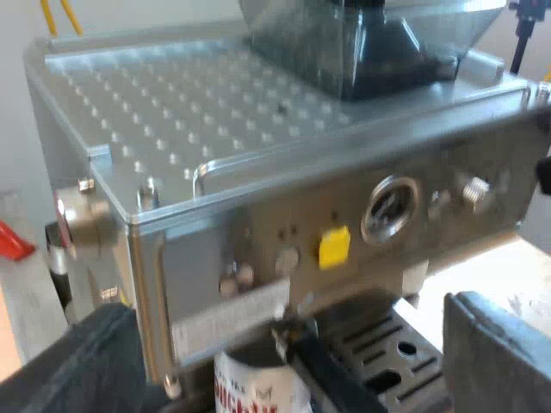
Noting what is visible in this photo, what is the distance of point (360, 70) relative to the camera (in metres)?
0.33

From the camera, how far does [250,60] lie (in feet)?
1.28

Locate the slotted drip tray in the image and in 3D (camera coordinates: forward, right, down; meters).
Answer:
(392, 353), at (0.515, 0.108, 0.132)

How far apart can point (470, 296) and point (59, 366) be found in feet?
0.26

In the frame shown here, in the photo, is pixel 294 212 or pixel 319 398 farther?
pixel 319 398

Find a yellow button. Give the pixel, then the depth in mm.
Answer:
(334, 247), 296 mm

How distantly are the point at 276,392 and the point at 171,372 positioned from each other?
0.14 m

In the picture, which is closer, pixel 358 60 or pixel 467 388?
pixel 467 388

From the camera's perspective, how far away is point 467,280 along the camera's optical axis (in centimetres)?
69.6

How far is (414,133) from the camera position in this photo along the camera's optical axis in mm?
301

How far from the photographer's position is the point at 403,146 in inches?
11.56

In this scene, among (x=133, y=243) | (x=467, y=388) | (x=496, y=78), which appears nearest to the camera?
(x=467, y=388)

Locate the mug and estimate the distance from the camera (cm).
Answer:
(254,387), 38.2 cm

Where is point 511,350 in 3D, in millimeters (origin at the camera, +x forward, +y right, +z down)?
(90, 39, 22)

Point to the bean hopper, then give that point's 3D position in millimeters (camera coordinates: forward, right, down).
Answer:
(370, 43), at (319, 54, -107)

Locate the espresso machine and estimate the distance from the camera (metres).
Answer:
(258, 241), 0.262 metres

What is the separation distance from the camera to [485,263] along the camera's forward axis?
0.73 meters

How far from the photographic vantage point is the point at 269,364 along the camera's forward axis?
377 mm

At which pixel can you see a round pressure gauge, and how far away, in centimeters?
(390, 209), 31.9 centimeters

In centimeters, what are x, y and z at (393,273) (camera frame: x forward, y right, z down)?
(35.0, 7.5, 3.6)

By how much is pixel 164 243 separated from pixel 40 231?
1.694ft

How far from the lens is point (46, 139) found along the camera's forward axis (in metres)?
0.38

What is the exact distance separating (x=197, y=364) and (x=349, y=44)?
0.677 ft
